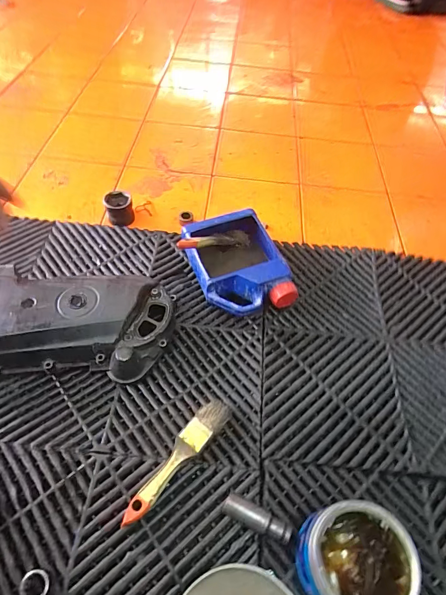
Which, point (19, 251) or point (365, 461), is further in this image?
point (19, 251)

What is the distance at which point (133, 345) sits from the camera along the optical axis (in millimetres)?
508

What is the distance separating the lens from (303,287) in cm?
63.3

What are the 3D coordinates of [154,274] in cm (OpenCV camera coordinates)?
(-12.2, -4.0, 63.9)

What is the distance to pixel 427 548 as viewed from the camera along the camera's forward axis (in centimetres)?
42.0

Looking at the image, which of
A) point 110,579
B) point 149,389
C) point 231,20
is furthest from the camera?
point 231,20

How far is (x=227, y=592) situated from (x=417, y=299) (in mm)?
528

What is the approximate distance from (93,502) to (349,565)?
0.975 feet

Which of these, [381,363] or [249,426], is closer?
[249,426]

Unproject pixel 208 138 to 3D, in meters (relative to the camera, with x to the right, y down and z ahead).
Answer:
(-0.036, -0.391, 0.883)

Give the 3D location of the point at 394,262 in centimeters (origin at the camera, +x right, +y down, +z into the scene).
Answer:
(31.8, -6.5, 66.3)

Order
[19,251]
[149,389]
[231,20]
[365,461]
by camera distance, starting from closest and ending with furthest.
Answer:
[365,461] < [149,389] < [19,251] < [231,20]

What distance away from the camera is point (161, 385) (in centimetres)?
52.1

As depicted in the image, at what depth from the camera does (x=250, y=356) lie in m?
0.548

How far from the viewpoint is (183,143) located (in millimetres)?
860

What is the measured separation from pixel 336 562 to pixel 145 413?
286 millimetres

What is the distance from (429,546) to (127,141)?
1009 mm

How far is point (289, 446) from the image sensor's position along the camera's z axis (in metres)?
0.476

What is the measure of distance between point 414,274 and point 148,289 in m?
0.477

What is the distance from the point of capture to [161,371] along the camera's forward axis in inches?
20.99

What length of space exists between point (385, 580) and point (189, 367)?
33.3 cm

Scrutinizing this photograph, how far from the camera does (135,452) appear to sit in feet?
1.512

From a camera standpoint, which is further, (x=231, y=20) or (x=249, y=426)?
(x=231, y=20)
